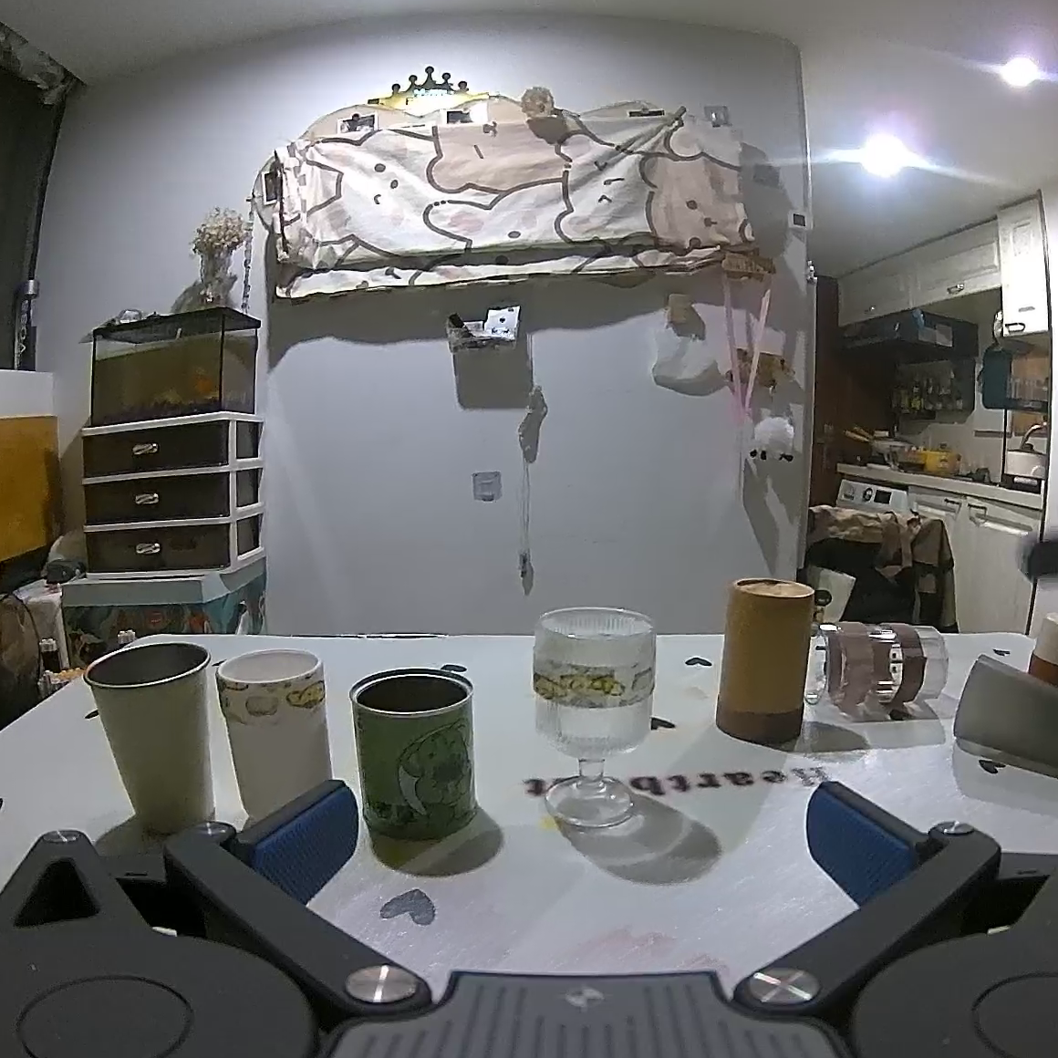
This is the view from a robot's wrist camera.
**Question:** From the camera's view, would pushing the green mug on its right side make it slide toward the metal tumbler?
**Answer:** yes

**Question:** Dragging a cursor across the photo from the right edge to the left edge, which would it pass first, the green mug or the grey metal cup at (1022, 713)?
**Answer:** the grey metal cup

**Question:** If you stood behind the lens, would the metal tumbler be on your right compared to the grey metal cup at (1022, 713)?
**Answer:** no

